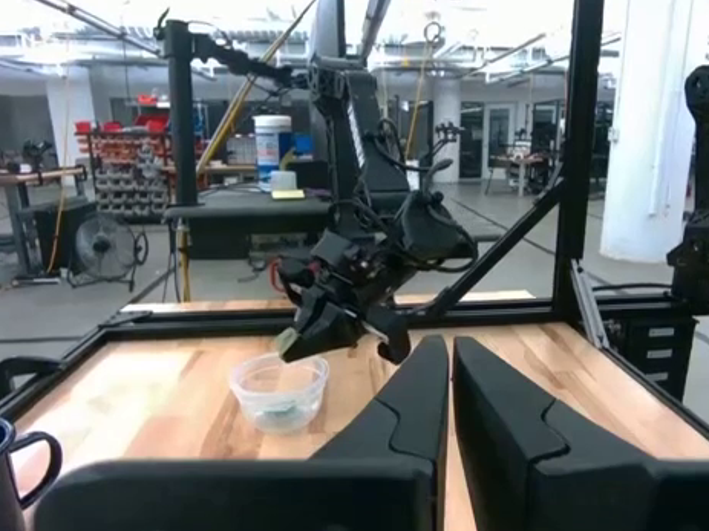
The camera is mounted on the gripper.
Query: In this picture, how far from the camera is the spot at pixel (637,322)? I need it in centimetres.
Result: 78.0 cm
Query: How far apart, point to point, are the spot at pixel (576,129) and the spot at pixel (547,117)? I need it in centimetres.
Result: 444.7 cm
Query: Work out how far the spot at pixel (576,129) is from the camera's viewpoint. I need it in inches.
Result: 28.1 in
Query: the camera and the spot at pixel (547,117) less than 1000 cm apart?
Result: yes
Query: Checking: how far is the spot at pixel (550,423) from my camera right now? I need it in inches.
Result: 2.5 in
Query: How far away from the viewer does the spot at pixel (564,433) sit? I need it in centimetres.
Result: 6.2 cm
